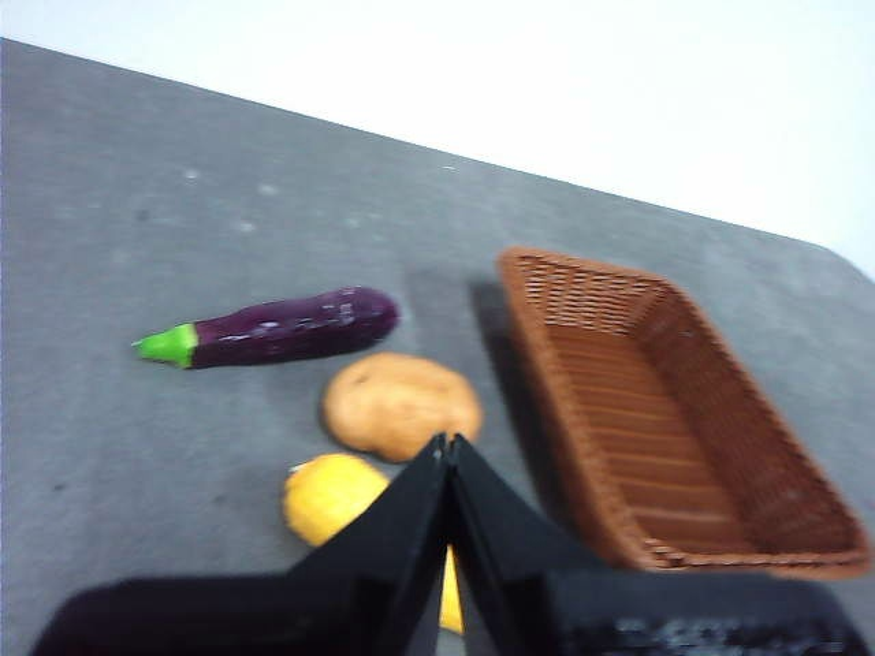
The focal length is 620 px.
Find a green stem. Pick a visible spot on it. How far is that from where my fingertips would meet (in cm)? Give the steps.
Where the fingertips would meet: at (447, 454), depth ≈ 13.3 cm
Green stem: at (170, 346), depth ≈ 36.2 cm
Forward = object depth - fingertip depth = 36.2 - 13.3 = 22.9 cm
Right of the fingertips ≈ -16.1 cm
Down from the fingertips ≈ -1.7 cm
Distance = √(forward² + right² + down²) = √(22.9² + (-16.1)² + (-1.7)²) = 28.0 cm
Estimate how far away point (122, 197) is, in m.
0.49
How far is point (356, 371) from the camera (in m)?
0.36
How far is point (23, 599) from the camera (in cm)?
25.3
